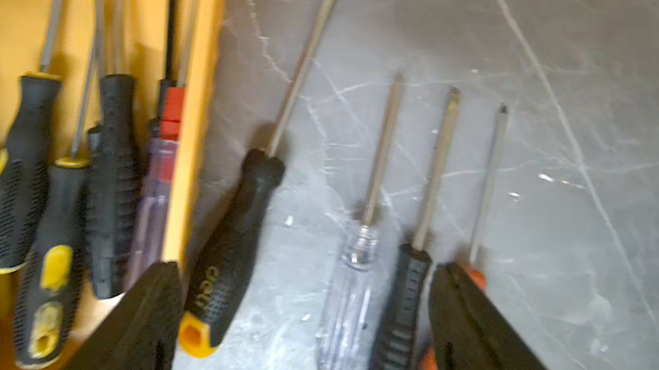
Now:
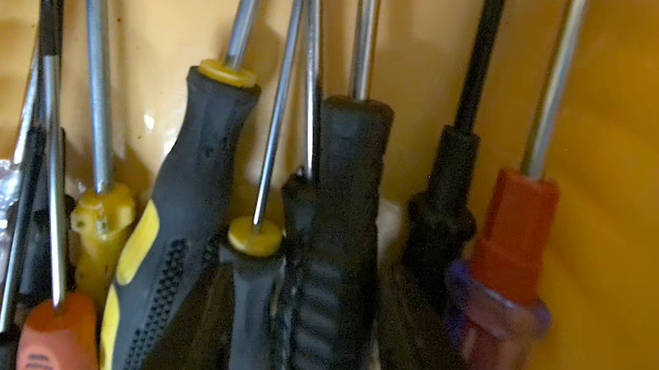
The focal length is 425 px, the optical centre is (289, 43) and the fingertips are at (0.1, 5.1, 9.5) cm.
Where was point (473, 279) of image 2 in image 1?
[158, 138]
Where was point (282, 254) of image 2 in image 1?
[82, 165]
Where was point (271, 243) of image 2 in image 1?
[82, 163]
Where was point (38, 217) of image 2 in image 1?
out of view
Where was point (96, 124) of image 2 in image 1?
out of view
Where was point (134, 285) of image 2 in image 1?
out of view
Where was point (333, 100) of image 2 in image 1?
[106, 76]
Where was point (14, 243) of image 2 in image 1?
out of view
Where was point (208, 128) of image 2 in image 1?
[31, 101]
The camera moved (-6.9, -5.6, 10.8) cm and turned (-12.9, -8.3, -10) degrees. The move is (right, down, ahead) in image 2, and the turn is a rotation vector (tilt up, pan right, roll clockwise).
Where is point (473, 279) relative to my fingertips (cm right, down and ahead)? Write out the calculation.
In image 1: (158, 138)
Lens distortion: small
Without the rotation = (158, 138) rotated by (12.9, 8.3, 10) degrees = (219, 22)
Shift in y = 22 - 279 = -257 px
Pixels from centre = 22 - 43 = -21 px
Depth = (focal length * move down - pixels from centre * move ahead) / shift = (425 * (-5.6) - (-21) * 10.8) / (-257) = (-2380 - (-226.8)) / (-257) = -2153.2 / (-257) = 8.4 cm
Right of the camera: about 3.6 cm
Down from the camera: about 4.3 cm
Offset = (right, down, depth) - fingertips = (3.6, 4.3, 8.4) - (0.1, 5.1, 9.5) = (3.5, -0.8, -1.1) cm
Between the fingers? maybe
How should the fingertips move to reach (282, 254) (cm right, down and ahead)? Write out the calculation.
In image 1: (82, 165)
Lens distortion: small
Without the rotation = (82, 165) rotated by (12.9, 8.3, 10) degrees = (150, 33)
Shift in y = 33 - 254 = -221 px
Pixels from centre = 33 - 43 = -10 px
Depth = (focal length * move down - pixels from centre * move ahead) / shift = (425 * (-5.6) - (-10) * 10.8) / (-221) = (-2380 - (-108)) / (-221) = -2272 / (-221) = 10.3 cm
Right of the camera: about -0.2 cm
Down from the camera: about 4.8 cm
Offset = (right, down, depth) - fingertips = (-0.2, 4.8, 10.3) - (0.1, 5.1, 9.5) = (-0.3, -0.3, 0.8) cm
Between the fingers? maybe
